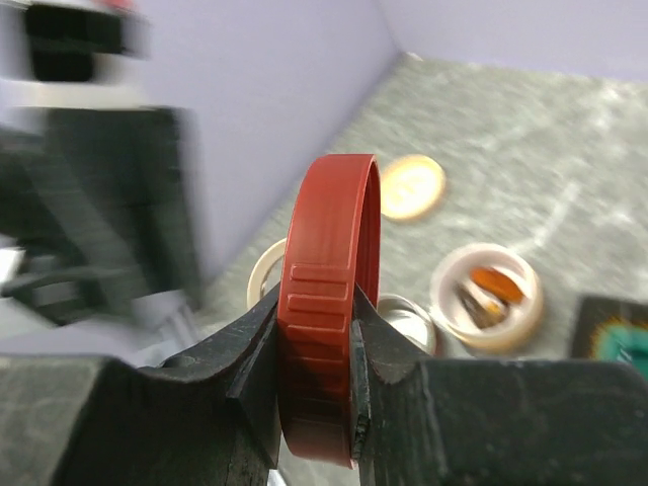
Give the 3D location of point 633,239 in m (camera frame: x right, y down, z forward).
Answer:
(0.336, -0.001, 0.439)

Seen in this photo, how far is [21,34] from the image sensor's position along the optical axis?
0.595ft

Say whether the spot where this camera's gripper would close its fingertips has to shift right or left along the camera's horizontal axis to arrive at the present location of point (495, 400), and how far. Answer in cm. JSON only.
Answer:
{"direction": "right", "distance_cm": 1.8}

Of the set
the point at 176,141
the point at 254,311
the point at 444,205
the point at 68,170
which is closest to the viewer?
the point at 254,311

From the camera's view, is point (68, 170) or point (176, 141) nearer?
point (68, 170)

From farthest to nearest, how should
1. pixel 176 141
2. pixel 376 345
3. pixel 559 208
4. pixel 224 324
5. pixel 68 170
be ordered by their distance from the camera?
pixel 224 324
pixel 559 208
pixel 176 141
pixel 68 170
pixel 376 345

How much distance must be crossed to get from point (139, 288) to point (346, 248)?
0.403 ft

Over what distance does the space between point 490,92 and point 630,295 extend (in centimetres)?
40.1

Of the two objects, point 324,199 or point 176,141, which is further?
point 176,141

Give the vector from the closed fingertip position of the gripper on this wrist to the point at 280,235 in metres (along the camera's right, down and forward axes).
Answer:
(-0.093, -0.029, 0.629)

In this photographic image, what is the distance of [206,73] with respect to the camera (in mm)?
670

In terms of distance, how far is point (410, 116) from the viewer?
29.43 inches

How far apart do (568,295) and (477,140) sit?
291 millimetres

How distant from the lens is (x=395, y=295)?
0.514 metres

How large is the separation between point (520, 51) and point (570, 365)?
0.736m

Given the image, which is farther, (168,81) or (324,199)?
(168,81)

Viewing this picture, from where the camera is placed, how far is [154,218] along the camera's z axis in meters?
0.200

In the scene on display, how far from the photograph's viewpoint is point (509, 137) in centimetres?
59.9

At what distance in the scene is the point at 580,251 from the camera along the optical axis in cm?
46.2

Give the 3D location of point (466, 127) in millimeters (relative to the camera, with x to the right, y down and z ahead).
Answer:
(224, -189, 659)

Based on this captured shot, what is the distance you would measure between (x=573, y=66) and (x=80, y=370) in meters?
0.722

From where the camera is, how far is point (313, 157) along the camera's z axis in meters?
0.855

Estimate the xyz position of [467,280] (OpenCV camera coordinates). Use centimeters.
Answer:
(16.7, 5.0, 49.0)

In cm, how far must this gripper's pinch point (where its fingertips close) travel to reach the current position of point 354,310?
3.9

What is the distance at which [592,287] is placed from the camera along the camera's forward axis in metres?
0.436

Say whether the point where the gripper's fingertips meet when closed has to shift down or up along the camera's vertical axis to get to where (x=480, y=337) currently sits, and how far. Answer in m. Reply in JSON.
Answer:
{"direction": "down", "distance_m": 0.085}

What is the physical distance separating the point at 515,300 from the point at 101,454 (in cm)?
47.4
